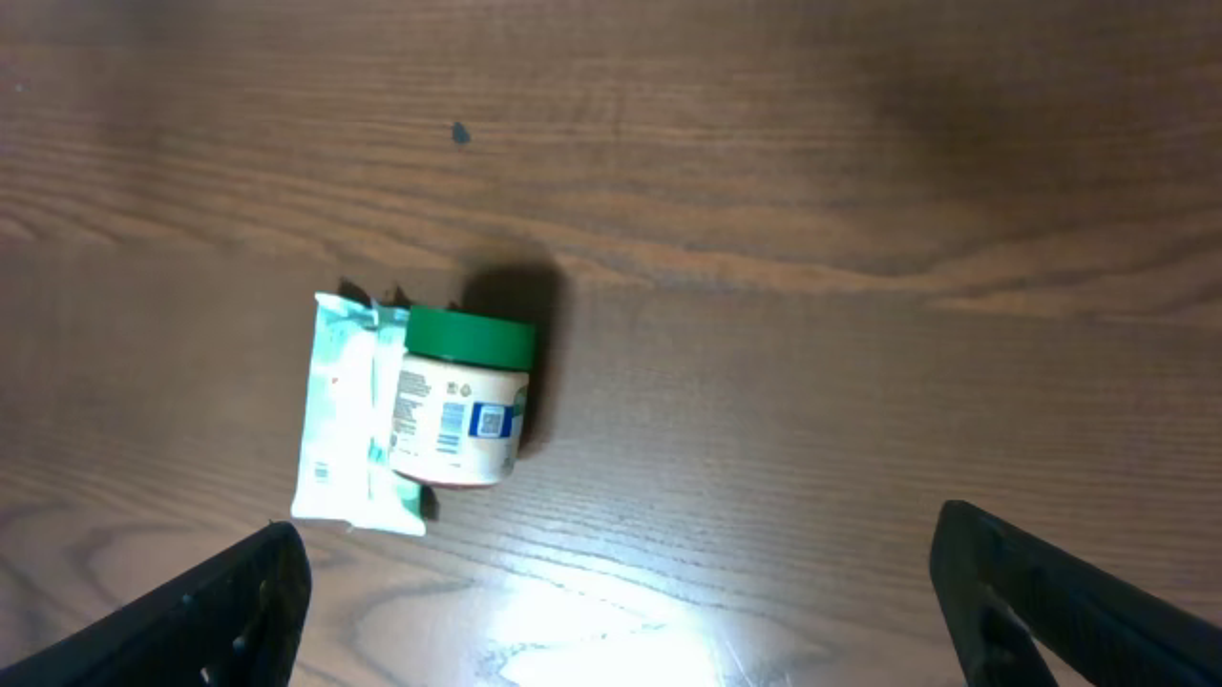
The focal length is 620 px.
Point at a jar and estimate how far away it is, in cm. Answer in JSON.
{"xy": [464, 374], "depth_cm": 29.2}
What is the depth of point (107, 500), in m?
0.415
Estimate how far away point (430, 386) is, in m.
0.293
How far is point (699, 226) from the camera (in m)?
0.335
